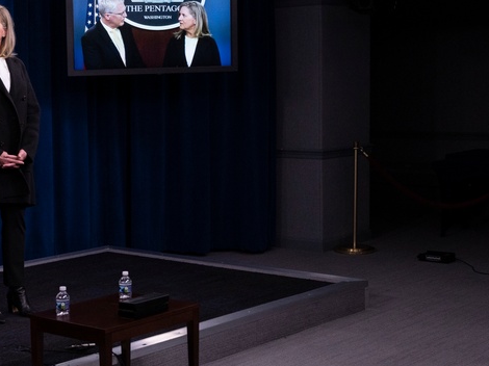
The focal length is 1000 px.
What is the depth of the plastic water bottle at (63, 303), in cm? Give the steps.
Edge pixels: (62, 285), (62, 317)
Real span ≈ 13.0 cm
Span in pixels = 317 − 285 = 32 px
Depth = focal length × real span / span in pixels = 1000 × 13.0 / 32 = 406.2 cm
